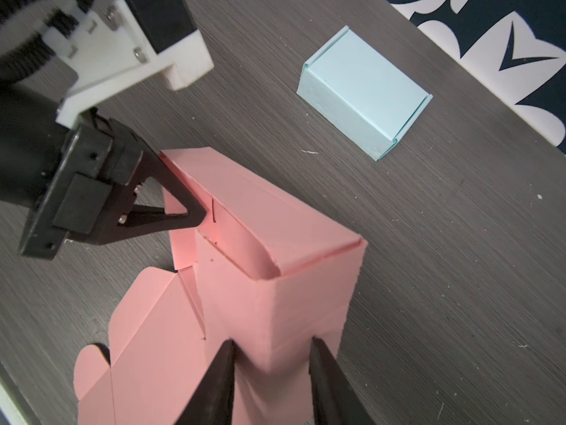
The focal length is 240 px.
Between the surface at (x=229, y=129) and the surface at (x=496, y=156), the distance is 40.8 cm.
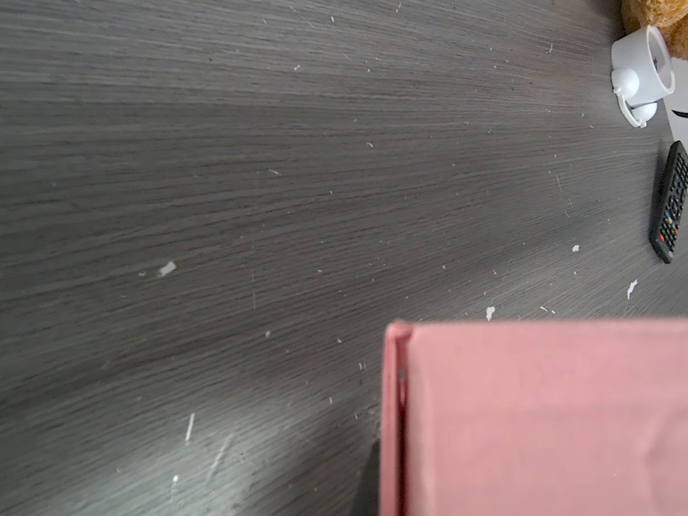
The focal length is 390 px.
Between the surface at (x=235, y=484) and the surface at (x=331, y=21), the distance is 22.1 cm.
